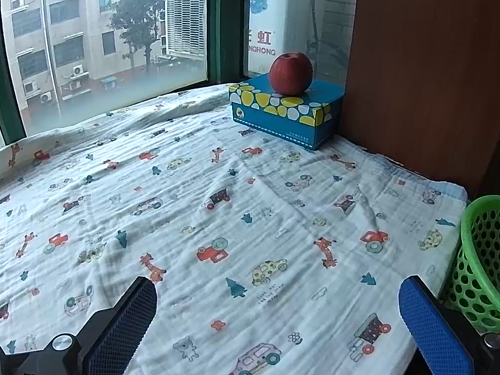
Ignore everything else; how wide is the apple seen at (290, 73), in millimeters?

86 mm.

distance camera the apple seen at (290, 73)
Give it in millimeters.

529 mm.

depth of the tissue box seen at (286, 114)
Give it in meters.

0.551 m.

